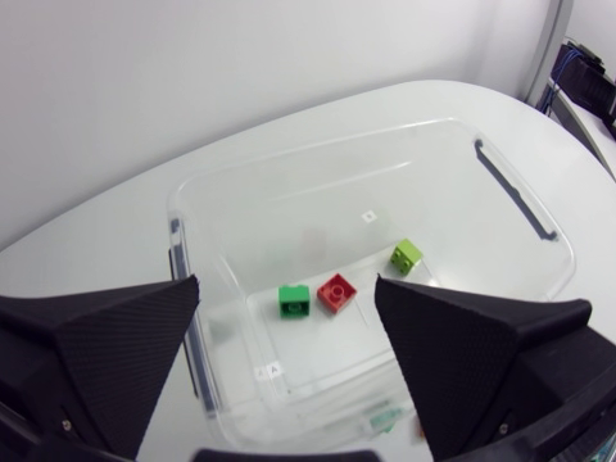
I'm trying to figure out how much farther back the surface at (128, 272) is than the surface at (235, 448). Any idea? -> 23.0 centimetres
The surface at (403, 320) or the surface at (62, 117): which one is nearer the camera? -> The surface at (403, 320)
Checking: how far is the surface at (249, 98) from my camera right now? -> 46.8 centimetres
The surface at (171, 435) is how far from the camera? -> 22.9 centimetres
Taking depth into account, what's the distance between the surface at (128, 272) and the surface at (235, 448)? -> 31.1 centimetres
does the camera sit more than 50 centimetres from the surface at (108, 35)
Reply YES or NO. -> NO
